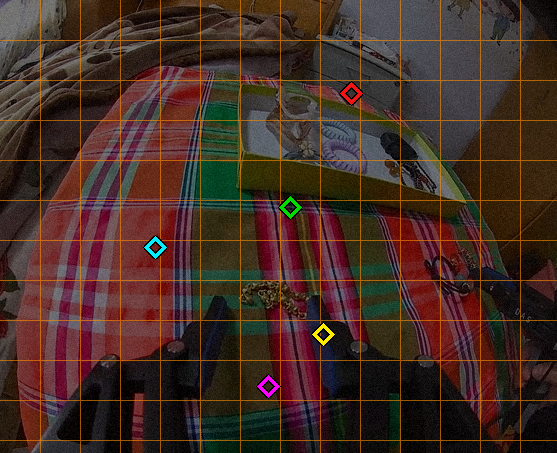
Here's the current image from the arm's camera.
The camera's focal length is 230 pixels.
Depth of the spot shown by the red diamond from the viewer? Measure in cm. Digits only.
82

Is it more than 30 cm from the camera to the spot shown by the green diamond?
no

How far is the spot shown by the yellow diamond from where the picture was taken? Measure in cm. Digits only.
9

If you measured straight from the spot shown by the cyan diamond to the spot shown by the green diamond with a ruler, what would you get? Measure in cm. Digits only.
10

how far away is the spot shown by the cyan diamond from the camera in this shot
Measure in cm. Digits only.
13

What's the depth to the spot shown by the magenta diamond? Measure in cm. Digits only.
10

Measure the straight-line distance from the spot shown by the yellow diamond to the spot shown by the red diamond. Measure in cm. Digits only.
99

